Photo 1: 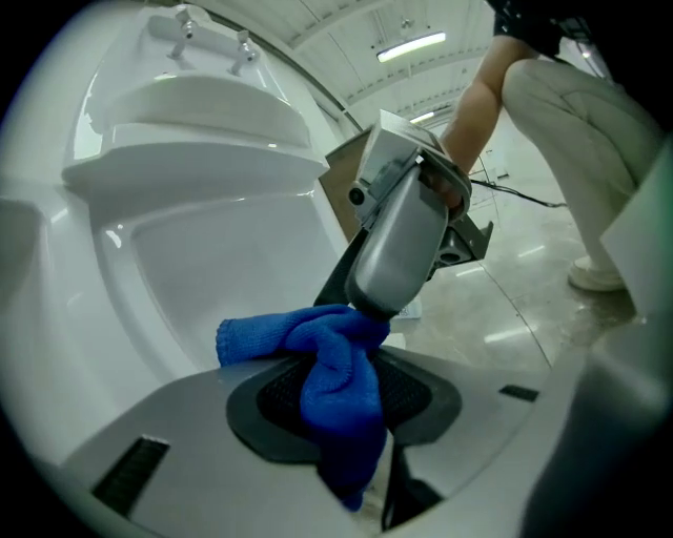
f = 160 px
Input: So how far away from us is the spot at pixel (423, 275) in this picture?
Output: approx. 0.072 metres
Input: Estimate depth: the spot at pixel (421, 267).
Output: approx. 0.073 metres
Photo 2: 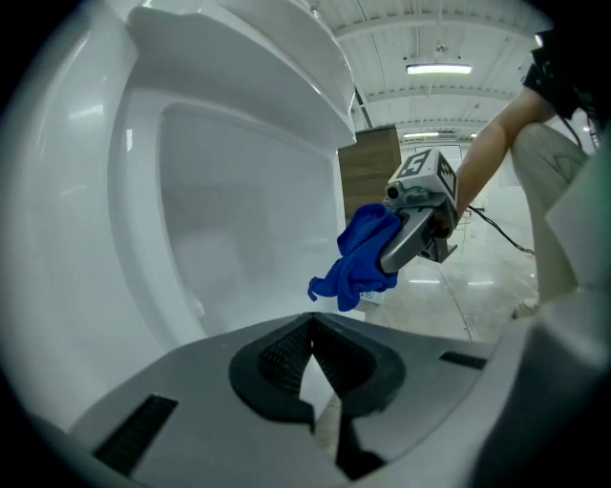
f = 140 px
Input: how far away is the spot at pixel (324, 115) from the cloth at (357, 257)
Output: approx. 0.163 metres
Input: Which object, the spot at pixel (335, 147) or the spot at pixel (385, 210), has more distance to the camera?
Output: the spot at pixel (335, 147)
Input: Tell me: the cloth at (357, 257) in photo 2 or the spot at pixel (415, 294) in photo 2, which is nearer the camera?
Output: the cloth at (357, 257) in photo 2
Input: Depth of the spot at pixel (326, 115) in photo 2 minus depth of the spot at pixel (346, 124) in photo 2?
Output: approx. -0.025 metres
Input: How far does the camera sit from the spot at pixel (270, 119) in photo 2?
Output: approx. 0.113 metres
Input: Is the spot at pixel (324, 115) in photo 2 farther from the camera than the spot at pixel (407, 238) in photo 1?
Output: yes
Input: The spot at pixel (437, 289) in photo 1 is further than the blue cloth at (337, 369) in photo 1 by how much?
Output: approx. 0.394 metres
